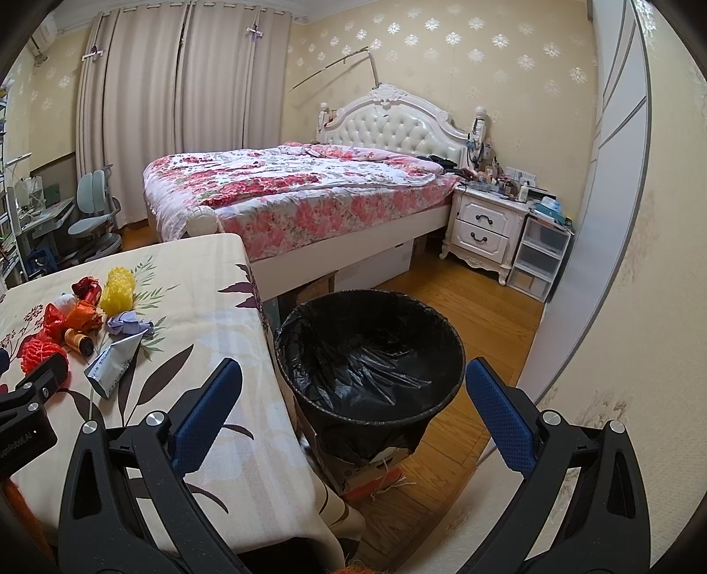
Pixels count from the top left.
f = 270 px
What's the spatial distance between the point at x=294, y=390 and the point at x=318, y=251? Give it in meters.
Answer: Straight line: 0.836 m.
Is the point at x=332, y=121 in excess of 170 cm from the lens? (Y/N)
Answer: Y.
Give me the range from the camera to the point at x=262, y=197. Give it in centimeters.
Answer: Estimated at 84.2 cm.
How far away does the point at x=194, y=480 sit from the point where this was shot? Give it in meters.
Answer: Roughly 0.138 m from the viewpoint.
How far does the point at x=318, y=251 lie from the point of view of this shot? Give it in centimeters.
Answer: 108.9 cm or so.
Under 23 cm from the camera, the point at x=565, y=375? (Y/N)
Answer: N.
